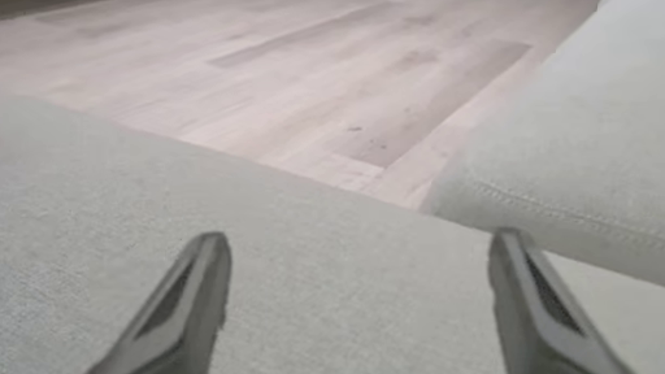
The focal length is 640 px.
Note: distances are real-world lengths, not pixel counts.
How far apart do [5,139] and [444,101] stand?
1345mm

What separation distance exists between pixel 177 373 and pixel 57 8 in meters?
2.507

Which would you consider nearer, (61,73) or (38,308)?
(38,308)

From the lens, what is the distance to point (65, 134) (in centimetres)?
47.2

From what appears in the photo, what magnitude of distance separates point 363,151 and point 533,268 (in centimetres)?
128.4

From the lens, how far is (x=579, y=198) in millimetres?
503

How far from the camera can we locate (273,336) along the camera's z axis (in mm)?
270

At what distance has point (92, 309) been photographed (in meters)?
0.281

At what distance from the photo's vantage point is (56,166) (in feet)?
1.358

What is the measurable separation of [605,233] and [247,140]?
0.991 metres

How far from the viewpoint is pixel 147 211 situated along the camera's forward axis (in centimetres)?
36.6

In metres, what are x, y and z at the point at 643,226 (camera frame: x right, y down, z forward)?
(0.236, 0.030, 0.477)

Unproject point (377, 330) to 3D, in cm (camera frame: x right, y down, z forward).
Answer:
(1.9, 6.3, 27.7)

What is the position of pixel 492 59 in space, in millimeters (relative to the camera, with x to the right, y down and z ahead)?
(519, -414, 2065)

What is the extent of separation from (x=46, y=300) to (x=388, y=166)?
1055mm

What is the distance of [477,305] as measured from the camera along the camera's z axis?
0.993 ft

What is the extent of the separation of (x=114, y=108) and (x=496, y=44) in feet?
4.357

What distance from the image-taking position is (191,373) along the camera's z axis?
86 millimetres

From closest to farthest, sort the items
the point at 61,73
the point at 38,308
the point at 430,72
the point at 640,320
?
the point at 38,308, the point at 640,320, the point at 61,73, the point at 430,72

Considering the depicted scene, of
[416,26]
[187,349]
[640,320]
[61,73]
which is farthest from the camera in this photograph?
[416,26]

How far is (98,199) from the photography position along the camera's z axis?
0.374 metres

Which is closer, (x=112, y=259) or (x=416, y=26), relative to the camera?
(x=112, y=259)
